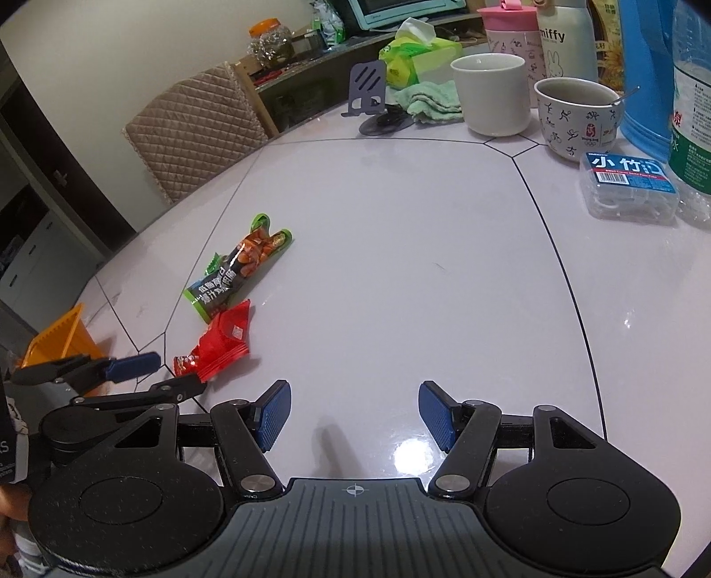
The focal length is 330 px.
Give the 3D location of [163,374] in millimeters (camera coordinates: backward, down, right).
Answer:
(-276, 64, -184)

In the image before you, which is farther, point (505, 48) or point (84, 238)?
point (84, 238)

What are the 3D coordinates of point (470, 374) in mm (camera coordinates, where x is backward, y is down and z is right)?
(-182, 39, 66)

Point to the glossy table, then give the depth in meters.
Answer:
(400, 248), 0.262 meters

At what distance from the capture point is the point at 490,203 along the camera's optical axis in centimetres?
25.7

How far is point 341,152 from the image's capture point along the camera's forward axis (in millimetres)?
406

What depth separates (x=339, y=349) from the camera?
22.5 centimetres

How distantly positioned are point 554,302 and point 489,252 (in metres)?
0.064

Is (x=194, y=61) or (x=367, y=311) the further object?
(x=194, y=61)

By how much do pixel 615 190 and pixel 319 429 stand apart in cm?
27.6

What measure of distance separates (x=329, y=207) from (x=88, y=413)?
28.6 cm

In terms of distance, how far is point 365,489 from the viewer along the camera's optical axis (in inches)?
2.22

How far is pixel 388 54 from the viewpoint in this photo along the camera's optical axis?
455 millimetres

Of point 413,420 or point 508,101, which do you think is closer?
point 413,420

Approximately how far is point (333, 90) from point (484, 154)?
46.33 inches

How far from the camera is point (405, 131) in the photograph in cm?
38.5

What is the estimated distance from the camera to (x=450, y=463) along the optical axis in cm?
6.4

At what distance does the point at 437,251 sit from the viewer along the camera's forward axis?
246mm
